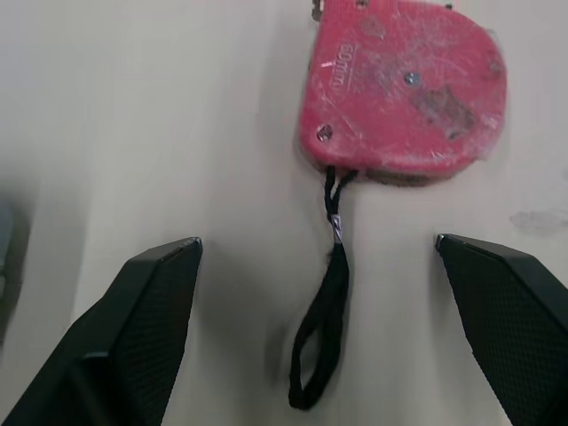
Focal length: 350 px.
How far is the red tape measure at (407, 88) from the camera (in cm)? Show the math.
Physical span ≈ 5.9 cm
Edges: (307, 78), (506, 98)
Span in pixels = √((506 - 307)² + (98 - 78)²) = 200 px
Depth = focal length × physical span / span in pixels = 350 × 5.9 / 200 = 10.3 cm
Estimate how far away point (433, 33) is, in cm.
10.6
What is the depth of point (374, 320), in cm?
9.8
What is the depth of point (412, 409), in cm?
9.2
